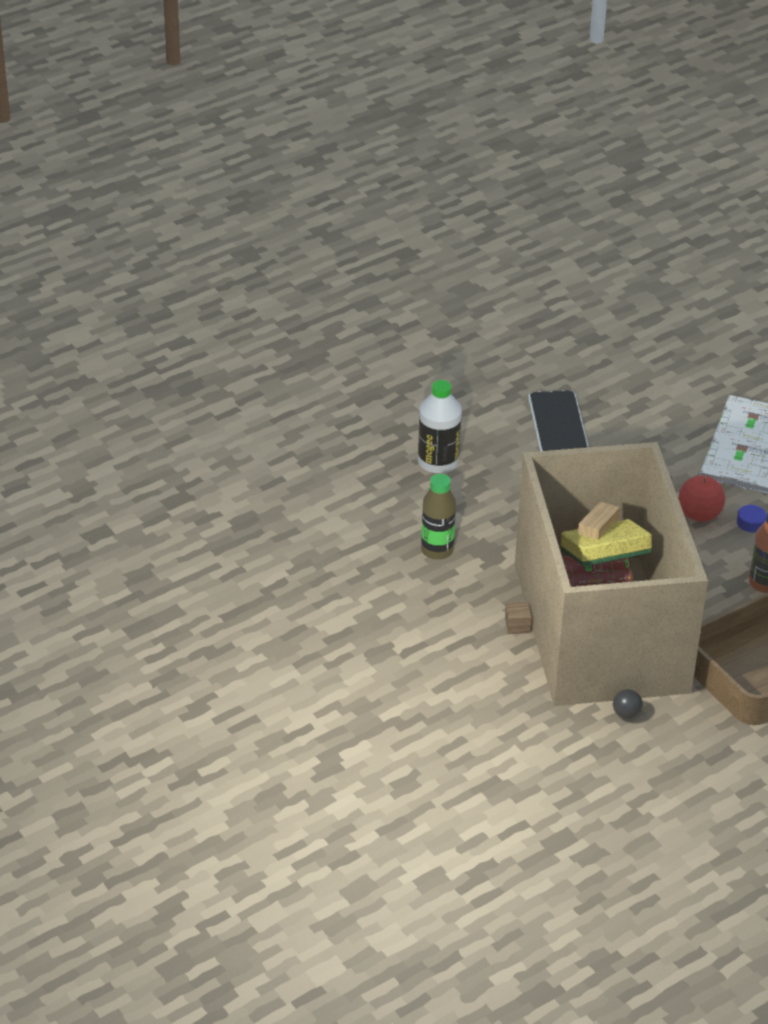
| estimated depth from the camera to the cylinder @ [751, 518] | 363 cm |
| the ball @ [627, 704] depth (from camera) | 331 cm |
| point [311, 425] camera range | 382 cm |
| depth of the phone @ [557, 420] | 383 cm |
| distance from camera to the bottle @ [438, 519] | 353 cm |
